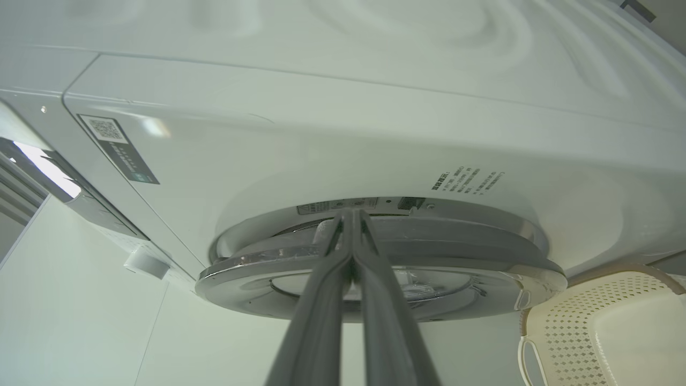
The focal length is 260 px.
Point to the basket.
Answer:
(584, 322)

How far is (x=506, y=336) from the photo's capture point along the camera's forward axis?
25.19 inches

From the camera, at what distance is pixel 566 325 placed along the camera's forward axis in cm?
42.9

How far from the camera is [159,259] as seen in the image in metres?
0.322

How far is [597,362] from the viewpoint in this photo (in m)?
0.435

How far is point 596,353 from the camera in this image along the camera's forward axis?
438mm

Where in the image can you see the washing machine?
[321, 134]

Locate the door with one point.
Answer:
(455, 258)

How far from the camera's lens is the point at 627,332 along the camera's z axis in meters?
0.390
